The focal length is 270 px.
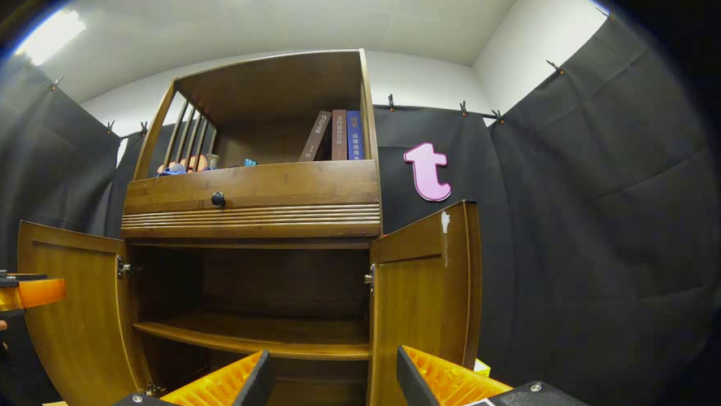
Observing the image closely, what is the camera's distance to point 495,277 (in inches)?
37.68

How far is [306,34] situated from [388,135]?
1.69 meters

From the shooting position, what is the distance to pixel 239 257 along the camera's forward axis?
0.81 meters

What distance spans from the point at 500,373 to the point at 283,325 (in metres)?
1.00

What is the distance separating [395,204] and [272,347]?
76.6 centimetres

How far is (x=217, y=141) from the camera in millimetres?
908

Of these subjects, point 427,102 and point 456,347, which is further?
point 427,102

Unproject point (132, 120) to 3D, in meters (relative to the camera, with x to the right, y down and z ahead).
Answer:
(-1.918, -0.904, 1.501)

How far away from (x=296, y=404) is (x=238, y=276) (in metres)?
0.52

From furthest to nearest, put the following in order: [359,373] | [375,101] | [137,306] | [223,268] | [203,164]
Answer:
[375,101], [203,164], [223,268], [359,373], [137,306]

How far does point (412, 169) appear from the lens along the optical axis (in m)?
1.10

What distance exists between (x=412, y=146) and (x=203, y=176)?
912 millimetres

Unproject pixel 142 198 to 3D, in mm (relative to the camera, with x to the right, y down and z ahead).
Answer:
(-469, -28, 422)

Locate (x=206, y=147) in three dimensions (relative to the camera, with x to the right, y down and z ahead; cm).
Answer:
(-60.8, -27.1, 89.6)

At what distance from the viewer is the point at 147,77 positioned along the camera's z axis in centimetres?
173.0

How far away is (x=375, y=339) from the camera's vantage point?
375mm

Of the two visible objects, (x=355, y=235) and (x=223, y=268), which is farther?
(x=223, y=268)

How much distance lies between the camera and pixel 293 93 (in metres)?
0.78

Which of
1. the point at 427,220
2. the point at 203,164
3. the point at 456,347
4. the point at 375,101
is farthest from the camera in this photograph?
the point at 375,101

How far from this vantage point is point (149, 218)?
16.15 inches

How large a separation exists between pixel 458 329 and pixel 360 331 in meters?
0.49

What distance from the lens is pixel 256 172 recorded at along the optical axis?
1.472 feet
